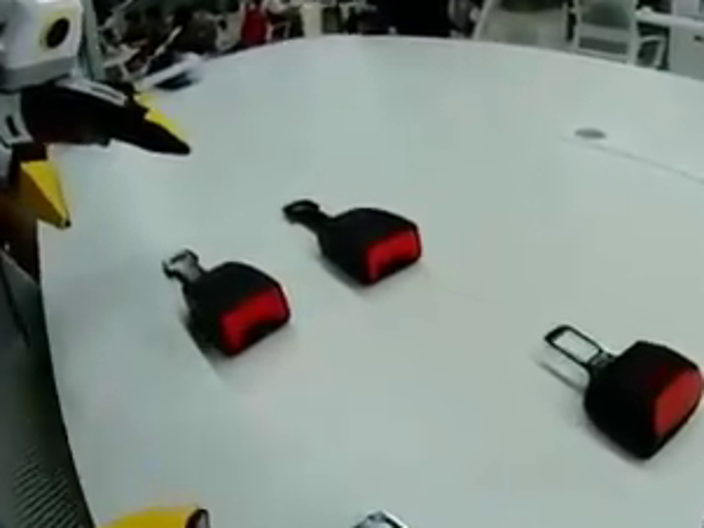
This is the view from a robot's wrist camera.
* **the point at 665,223 depth value (cm):** 39
* **the point at 447,330 depth value (cm):** 30
* **the point at 272,318 depth value (cm):** 31
* **the point at 176,73 depth value (cm):** 119
* **the point at 595,181 depth value (cm):** 47
* **the point at 543,66 depth value (cm):** 92
* **depth to the point at 569,258 (cm):** 36
* **distance between the point at 176,73 and the point at 543,66 (cm):** 90
